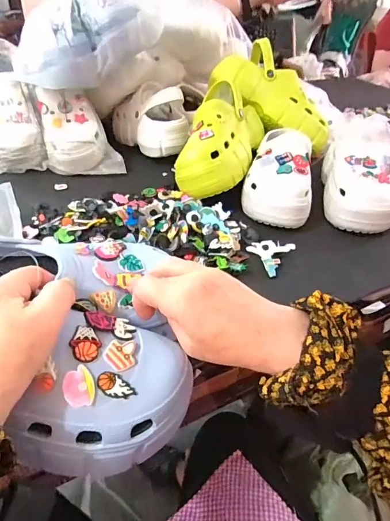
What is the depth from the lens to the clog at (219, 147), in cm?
64.7
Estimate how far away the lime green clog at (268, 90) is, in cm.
76.8
